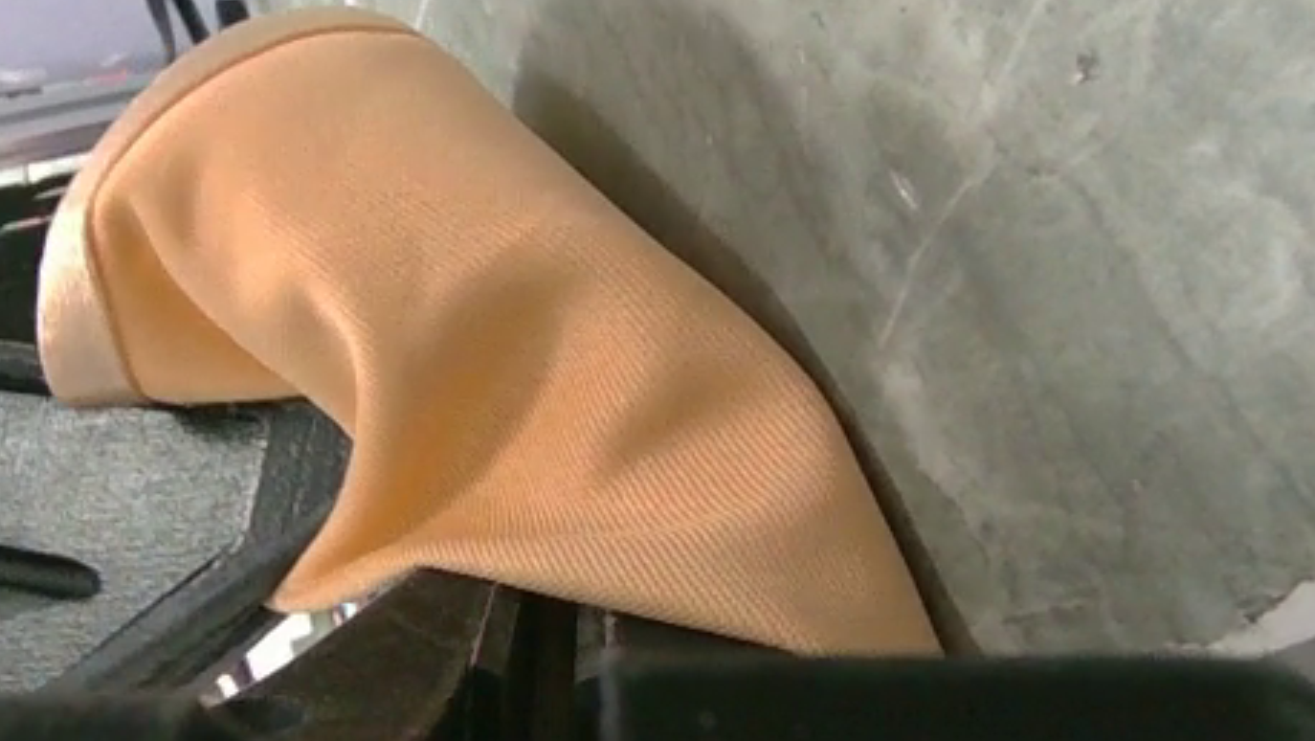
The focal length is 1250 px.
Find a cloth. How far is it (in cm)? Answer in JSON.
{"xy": [334, 242], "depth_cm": 11.4}
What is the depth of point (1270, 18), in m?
0.057
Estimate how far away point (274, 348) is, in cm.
11.8
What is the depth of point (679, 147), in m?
0.124
